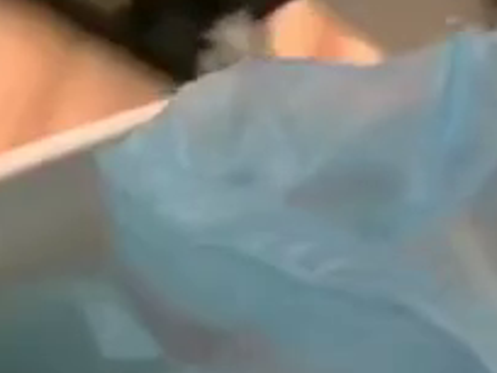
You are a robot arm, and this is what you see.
Q1. closer one? the point at (x=32, y=98) / the point at (x=413, y=35)
A1. point at (x=32, y=98)

Q2. Check which of the point at (x=334, y=3) and the point at (x=91, y=3) is farther from the camera.
A2. point at (x=334, y=3)

Q3. What is the direct line distance between the point at (x=288, y=54) and the point at (x=356, y=13), in centimeters?
A3. 158.3

Q4. depth of the point at (x=356, y=13)
Measure in centimeters.
A4. 223.1

Q5. Pick the farther one: the point at (x=13, y=108) or the point at (x=288, y=54).
A5. point at (x=288, y=54)

